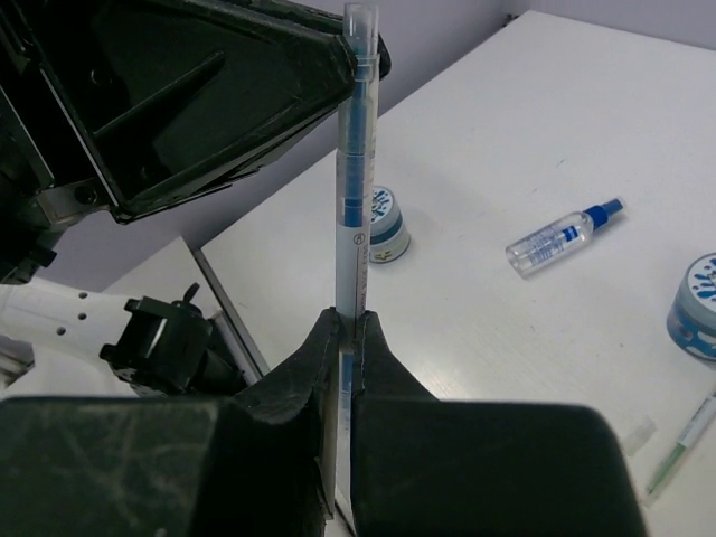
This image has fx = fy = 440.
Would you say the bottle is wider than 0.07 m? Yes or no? No
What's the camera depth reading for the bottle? 0.449 m
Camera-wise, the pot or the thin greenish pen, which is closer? The thin greenish pen
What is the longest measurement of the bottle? 0.132 m
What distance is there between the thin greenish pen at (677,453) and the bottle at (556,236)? 0.214 m
